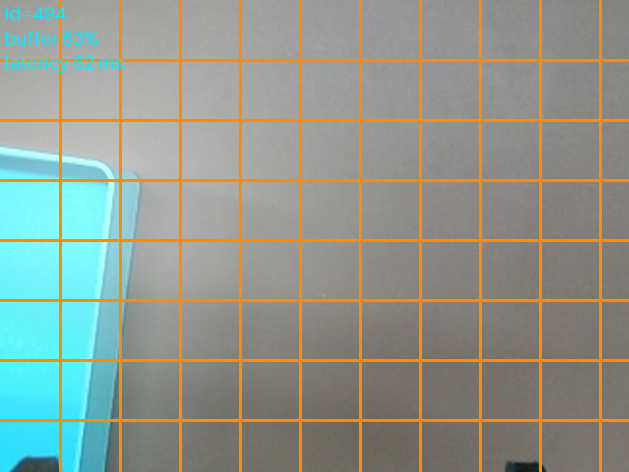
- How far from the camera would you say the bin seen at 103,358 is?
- Looks like 568 millimetres.
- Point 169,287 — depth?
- Approximately 618 millimetres.
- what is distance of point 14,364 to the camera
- Looks like 627 millimetres.
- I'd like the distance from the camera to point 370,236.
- 609 millimetres from the camera.
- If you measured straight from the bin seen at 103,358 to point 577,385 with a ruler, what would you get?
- Roughly 377 millimetres in a straight line.
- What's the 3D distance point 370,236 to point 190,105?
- My estimate is 180 millimetres.
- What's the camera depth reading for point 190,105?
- Roughly 603 millimetres.
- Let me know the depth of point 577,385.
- It's roughly 616 millimetres from the lens.
